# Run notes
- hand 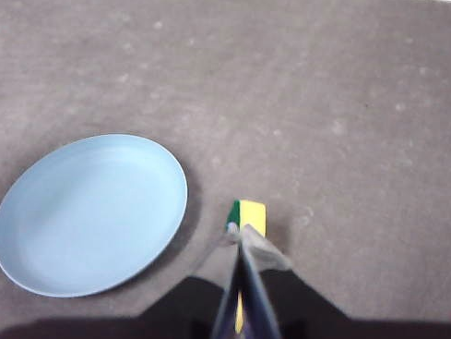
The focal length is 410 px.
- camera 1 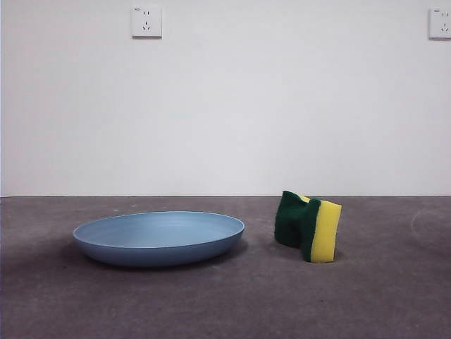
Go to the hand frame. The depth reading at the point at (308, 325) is 6 centimeters.
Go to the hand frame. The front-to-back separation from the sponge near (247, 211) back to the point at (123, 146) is 13 centimeters.
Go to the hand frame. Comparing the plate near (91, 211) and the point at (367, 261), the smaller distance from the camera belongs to the point at (367, 261).
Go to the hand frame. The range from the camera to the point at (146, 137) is 53 centimeters.
